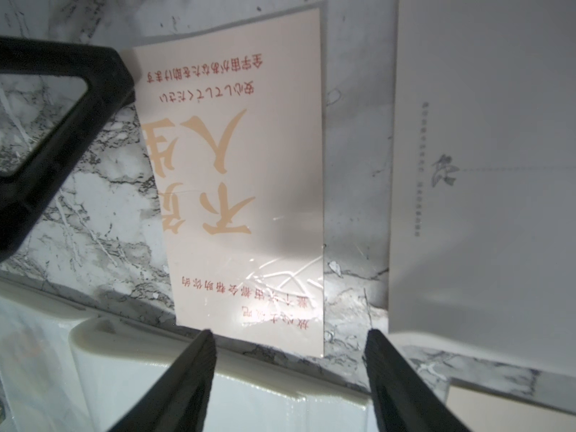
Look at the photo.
Out of the spot at pixel (222, 121) and the spot at pixel (12, 353), the one further from the camera is the spot at pixel (12, 353).
The camera sees the spot at pixel (518, 378) at a depth of 3.9 in.
The direct distance between the spot at pixel (396, 99) and the spot at pixel (112, 25) works out to 5.7 in.
The estimated distance from the spot at pixel (518, 378) to the spot at pixel (325, 284) is 3.3 in.
The spot at pixel (112, 25) has a depth from the camera of 4.9 in.
Checking the spot at pixel (325, 284) against the spot at pixel (396, 99), the farther from the camera turns out to be the spot at pixel (325, 284).
The range from the camera to the spot at pixel (358, 377) is 5.0 in.
A straight line from the spot at pixel (12, 353) to the spot at pixel (358, 377) would be 13.1 in long.
